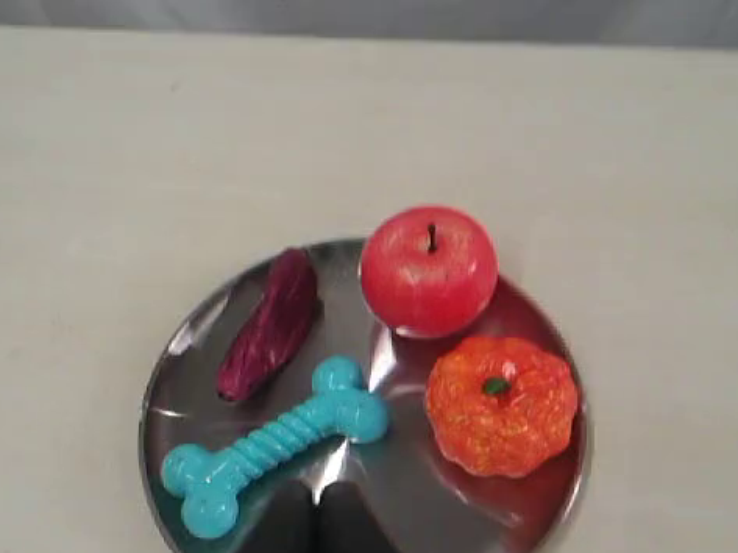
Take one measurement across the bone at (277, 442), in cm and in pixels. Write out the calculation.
Actual size ≈ 12.3 cm
Edge pixels: (184, 500), (365, 389)
Size in pixels = √((365 − 184)² + (500 − 389)²) = 212 px
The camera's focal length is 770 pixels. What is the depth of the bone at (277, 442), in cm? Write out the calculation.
Distance from the camera = focal length × actual size ÷ size in pixels = 770 × 12.3 ÷ 212 = 44.7 cm
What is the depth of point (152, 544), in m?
0.448
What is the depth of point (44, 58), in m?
0.719
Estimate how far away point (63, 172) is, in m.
0.631
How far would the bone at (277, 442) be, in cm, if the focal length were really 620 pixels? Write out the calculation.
Distance from the camera = focal length × actual size ÷ size in pixels = 620 × 12.3 ÷ 212 = 36.0 cm
